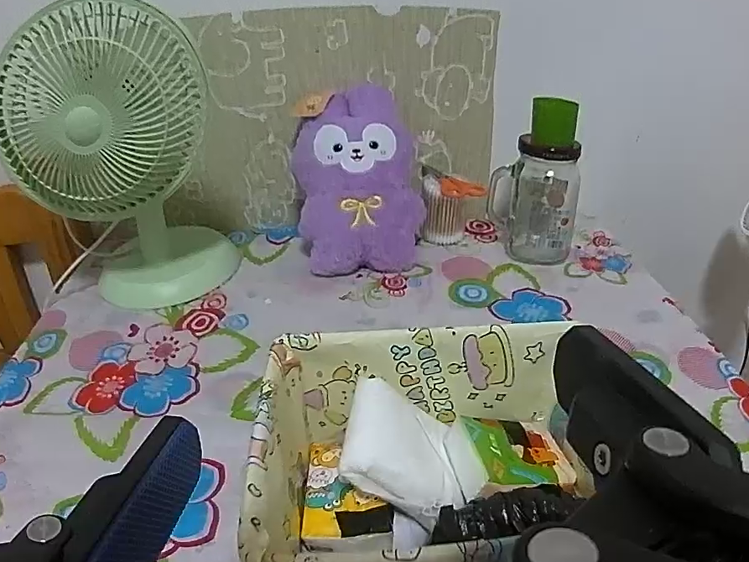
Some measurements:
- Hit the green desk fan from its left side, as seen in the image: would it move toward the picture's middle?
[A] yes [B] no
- A
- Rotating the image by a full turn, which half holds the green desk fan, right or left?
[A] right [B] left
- B
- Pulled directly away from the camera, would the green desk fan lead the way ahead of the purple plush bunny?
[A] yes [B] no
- B
